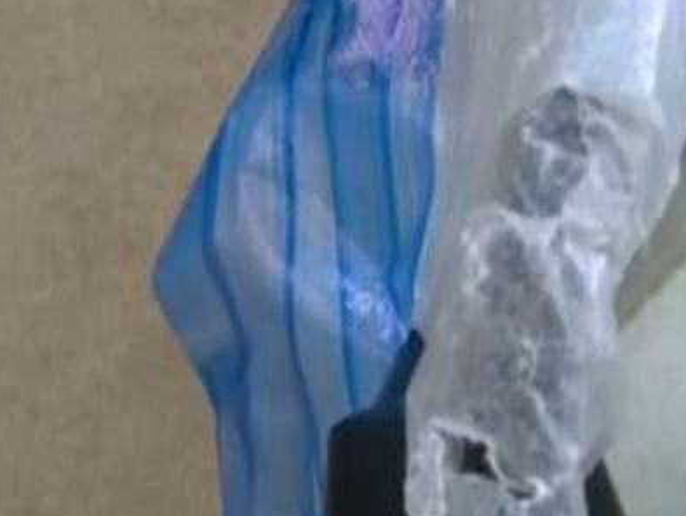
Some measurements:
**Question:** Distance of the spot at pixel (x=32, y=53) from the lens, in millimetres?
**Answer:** 580 mm

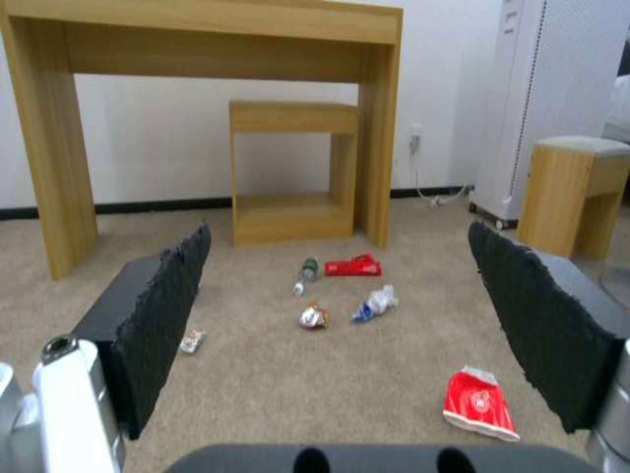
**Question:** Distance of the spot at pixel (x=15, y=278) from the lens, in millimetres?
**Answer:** 1163 mm

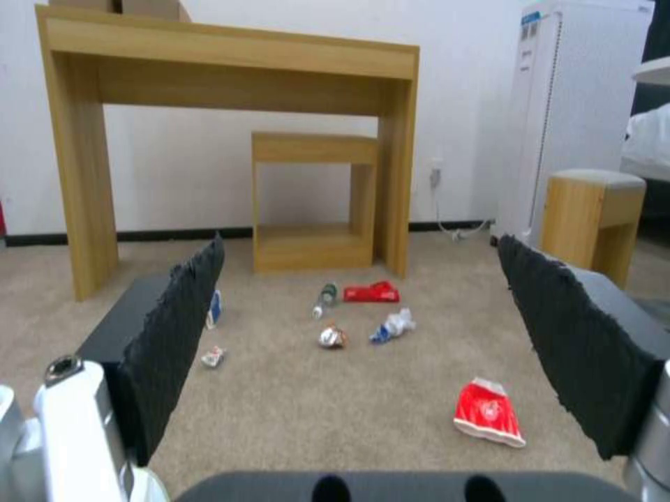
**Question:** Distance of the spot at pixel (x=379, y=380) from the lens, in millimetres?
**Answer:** 966 mm

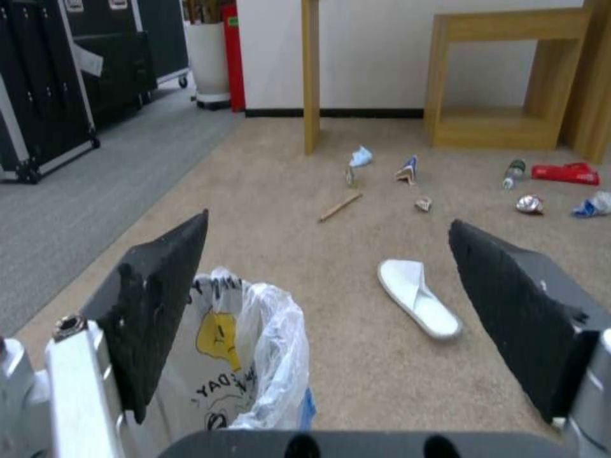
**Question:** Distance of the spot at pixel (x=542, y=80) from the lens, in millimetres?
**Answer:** 1629 mm

